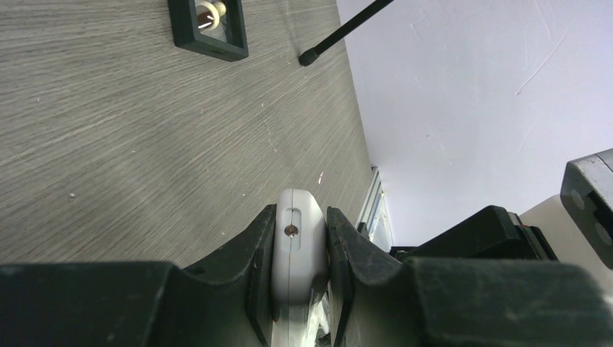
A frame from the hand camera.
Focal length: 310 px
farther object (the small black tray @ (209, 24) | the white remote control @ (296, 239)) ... The small black tray
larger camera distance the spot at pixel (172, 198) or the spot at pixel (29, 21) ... The spot at pixel (172, 198)
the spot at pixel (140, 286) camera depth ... 0.03 meters
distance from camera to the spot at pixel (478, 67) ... 0.60 meters
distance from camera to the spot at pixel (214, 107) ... 0.27 meters
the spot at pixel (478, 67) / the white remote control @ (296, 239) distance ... 0.64 meters
